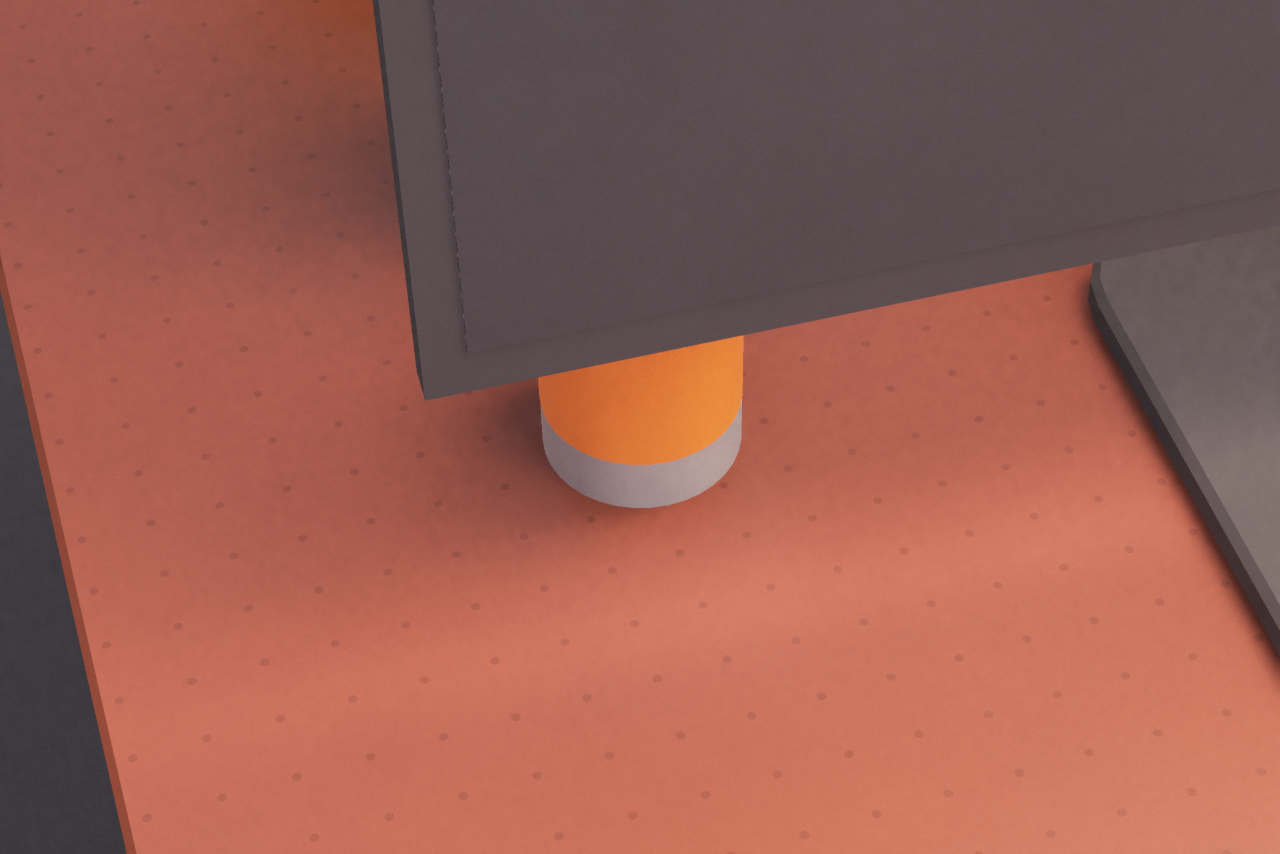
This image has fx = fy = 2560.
How far from the camera would you say the surface at (x=794, y=231) is? A rough figure will do. -> It's about 484 mm away.
How much distance separates the camera from the surface at (x=1033, y=105)? A rough figure will do. -> Estimated at 477 mm.
For this image, determine the depth of the surface at (x=115, y=418). A rough figure will do. -> I'd estimate 614 mm.
Where along the depth axis is the surface at (x=1054, y=245), counting from the camera? A rough figure will do. -> About 507 mm from the camera.
What's the camera depth reading for the surface at (x=957, y=598)? A rough figure will do. -> Somewhere near 571 mm.
